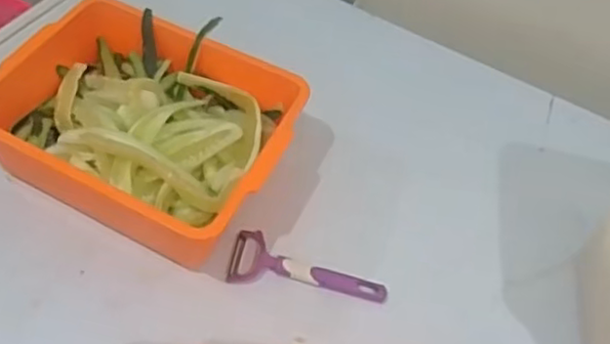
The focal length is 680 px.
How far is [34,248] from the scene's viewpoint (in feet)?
2.202

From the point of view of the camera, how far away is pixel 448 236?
2.517 feet

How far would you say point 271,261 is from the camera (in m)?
0.699

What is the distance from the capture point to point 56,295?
0.650 metres

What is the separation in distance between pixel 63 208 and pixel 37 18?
311 mm

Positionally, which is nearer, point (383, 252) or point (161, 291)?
point (161, 291)

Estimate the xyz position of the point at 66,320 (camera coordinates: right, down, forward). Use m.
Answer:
(-0.226, 0.139, 0.636)

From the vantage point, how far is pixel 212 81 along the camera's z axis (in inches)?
29.82

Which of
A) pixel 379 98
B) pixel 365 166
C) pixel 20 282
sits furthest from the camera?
pixel 379 98

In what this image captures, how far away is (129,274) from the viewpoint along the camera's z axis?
2.182 ft

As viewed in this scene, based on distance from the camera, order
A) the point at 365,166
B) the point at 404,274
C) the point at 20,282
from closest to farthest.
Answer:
1. the point at 20,282
2. the point at 404,274
3. the point at 365,166

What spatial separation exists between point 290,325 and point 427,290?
147 mm

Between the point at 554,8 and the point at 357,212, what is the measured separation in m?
0.426

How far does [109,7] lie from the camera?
79.0cm

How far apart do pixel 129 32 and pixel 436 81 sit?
42.9cm

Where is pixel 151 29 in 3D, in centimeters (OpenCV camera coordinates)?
(-18.0, -16.7, 76.6)

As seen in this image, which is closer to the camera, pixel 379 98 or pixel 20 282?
pixel 20 282

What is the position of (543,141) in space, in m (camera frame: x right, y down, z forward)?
(0.296, -0.042, 0.893)

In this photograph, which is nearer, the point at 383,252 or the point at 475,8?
the point at 383,252

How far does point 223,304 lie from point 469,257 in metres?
0.269

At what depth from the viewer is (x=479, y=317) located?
27.78 inches

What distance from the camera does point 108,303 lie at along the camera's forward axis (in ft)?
2.115

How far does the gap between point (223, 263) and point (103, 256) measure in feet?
0.393
